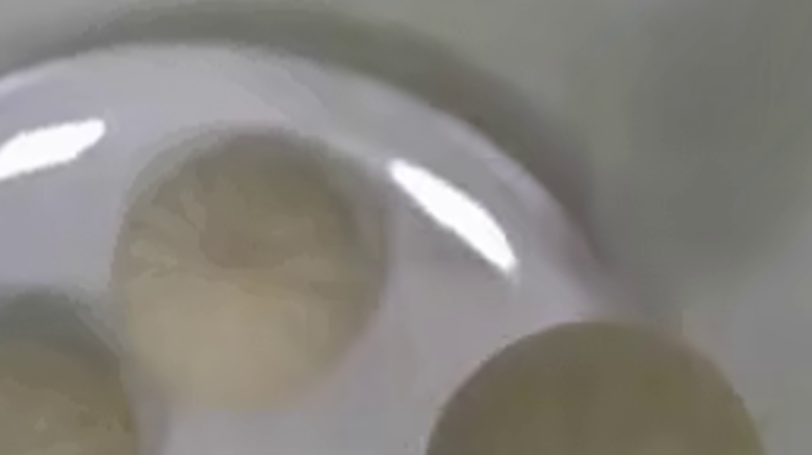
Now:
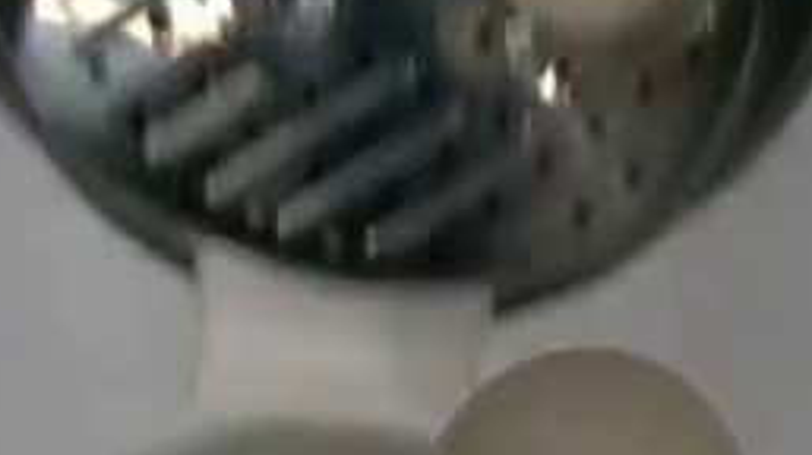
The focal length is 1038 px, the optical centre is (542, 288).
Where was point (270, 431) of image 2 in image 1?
[203, 11]
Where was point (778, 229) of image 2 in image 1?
out of view
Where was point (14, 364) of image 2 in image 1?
out of view
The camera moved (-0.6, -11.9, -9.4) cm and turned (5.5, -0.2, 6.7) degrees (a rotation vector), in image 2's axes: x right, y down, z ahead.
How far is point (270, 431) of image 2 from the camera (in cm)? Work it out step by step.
Match in image 1: (203, 11)
Lens distortion: small
With the camera's turn undone = (203, 11) rotated by (-5.5, 0.2, -6.7) degrees = (190, 155)
Disparity in y = 155 - 431 = -276 px
Pixels from centre = 155 - 288 = -133 px
Depth = (focal length * move down - pixels from centre * move ahead) / disparity = (1038 * (-11.9) - (-133) * (-9.4)) / (-276) = (-12352.2 - 1250.2) / (-276) = -13602.4 / (-276) = 49.3 cm
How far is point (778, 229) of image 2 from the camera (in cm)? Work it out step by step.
Match in image 1: out of view, so can't triangulate
Depth: about 56.5 cm
